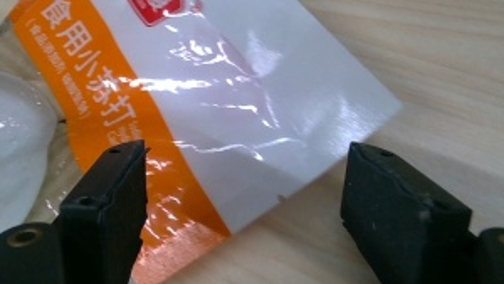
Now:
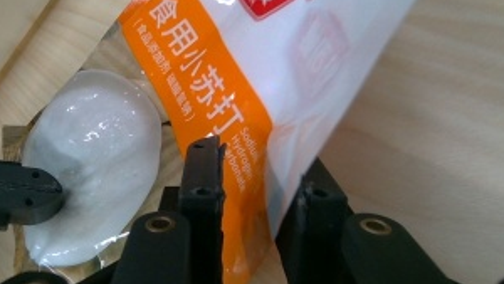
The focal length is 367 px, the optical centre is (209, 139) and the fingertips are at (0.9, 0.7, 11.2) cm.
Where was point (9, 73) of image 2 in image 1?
out of view
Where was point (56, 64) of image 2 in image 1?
out of view
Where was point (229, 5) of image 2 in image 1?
[120, 8]
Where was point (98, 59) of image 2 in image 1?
out of view
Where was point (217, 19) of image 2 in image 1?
[109, 21]
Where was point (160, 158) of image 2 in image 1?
[49, 152]
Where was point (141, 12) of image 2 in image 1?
[33, 11]
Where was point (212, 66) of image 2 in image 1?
[107, 67]
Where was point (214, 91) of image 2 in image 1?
[110, 91]
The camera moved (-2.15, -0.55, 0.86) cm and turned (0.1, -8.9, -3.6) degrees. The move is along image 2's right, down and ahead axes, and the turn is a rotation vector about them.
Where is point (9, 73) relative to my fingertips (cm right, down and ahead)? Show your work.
In image 1: out of view, so can't triangulate
Depth ~ 27.2 cm
Right of the camera ~ -15.0 cm
Down from the camera ~ -4.9 cm
Offset = (right, down, depth) - fingertips = (-15.0, -4.9, 27.2) - (0.9, 0.7, 11.2) = (-15.9, -5.6, 16.0) cm
Is that point where the fingertips would close? no
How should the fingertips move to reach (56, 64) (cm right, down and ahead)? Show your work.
In image 1: out of view, so can't triangulate
Depth ~ 24.4 cm
Right of the camera = (x - centre x) * depth / focal length = (56 - 209) * 24.4 / 367 = -10.2 cm
Down from the camera = (y - centre y) * depth / focal length = (64 - 139) * 24.4 / 367 = -5.0 cm
Offset = (right, down, depth) - fingertips = (-10.2, -5.0, 24.4) - (0.9, 0.7, 11.2) = (-11.1, -5.7, 13.2) cm
Is that point where the fingertips would close? no
